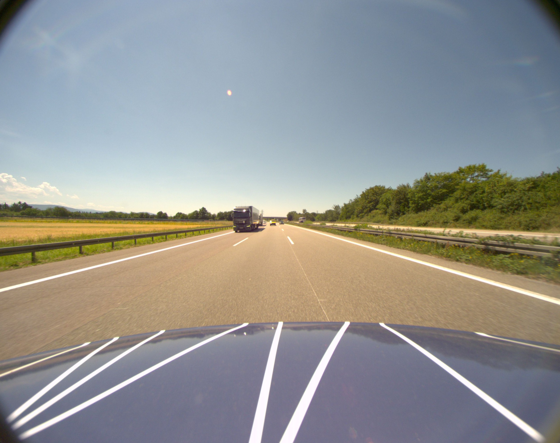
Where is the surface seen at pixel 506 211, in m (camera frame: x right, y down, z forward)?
(29.61, -1.59, 25.83)

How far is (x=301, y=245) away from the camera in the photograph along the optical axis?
12.6 metres

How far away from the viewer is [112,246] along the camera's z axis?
14454mm

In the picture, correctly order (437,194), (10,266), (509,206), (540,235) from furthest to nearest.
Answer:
1. (437,194)
2. (509,206)
3. (540,235)
4. (10,266)

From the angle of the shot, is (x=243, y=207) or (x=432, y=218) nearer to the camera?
(x=243, y=207)

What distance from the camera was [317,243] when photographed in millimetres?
13680

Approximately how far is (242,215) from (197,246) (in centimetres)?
1661

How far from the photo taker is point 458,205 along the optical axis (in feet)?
108

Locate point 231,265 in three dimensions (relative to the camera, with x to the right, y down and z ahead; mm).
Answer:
(-1879, 1584, 7405)

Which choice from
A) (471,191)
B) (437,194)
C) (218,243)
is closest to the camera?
(218,243)

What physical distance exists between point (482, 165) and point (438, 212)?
13373 millimetres

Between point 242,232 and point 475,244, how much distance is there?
81.1 feet

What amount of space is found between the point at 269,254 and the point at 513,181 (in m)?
36.7

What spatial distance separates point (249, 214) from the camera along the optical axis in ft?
93.6

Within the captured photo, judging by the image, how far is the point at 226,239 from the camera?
17.9 metres

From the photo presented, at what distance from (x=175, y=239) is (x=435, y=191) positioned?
4901cm

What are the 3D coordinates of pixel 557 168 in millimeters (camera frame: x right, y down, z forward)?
(33815, -6681, 24031)

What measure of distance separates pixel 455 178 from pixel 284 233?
132ft

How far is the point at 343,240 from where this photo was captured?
15095 millimetres

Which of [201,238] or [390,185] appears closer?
[201,238]

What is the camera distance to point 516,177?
27320mm

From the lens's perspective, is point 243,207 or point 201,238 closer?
point 201,238

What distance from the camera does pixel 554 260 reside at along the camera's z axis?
5.08m
